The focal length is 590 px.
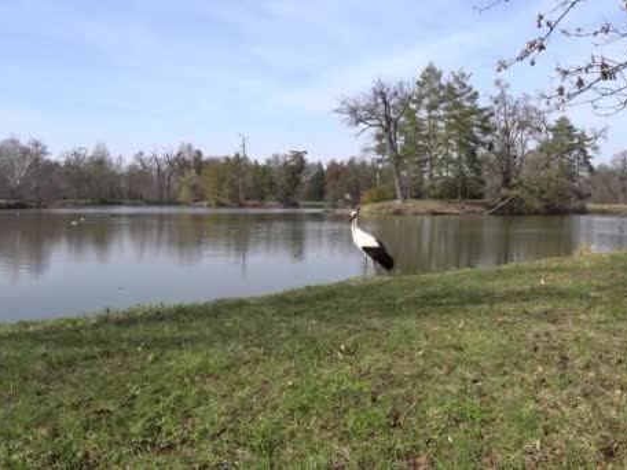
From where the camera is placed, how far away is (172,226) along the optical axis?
30.0m

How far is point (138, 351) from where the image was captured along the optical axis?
4785 mm

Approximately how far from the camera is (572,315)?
5.94 meters

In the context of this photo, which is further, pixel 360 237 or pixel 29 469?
pixel 360 237

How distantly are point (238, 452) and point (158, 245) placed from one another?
57.6ft

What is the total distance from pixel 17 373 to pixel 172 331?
1.55m

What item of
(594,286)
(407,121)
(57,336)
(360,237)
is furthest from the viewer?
(407,121)

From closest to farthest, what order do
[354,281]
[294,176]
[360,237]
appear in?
[354,281] < [360,237] < [294,176]

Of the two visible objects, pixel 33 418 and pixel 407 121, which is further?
pixel 407 121

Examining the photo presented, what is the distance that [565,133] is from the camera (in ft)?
21.5

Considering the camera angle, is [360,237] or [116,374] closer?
[116,374]

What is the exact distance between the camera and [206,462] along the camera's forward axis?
9.77 feet

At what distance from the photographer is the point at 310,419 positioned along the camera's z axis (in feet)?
11.2

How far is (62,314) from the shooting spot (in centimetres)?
919

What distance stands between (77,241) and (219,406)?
1912 cm

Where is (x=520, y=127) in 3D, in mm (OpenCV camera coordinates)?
(1959, -1022, 5510)

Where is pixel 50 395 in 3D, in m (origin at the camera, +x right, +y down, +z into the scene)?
(-1.69, 1.03, 3.80)

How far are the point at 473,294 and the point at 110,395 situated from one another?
517 cm

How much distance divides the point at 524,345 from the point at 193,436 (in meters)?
2.81

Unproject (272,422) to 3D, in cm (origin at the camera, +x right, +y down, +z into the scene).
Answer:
(-23, 107, 336)

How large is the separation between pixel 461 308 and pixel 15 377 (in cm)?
453

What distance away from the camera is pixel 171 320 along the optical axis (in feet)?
20.5

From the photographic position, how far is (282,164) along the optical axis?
247ft
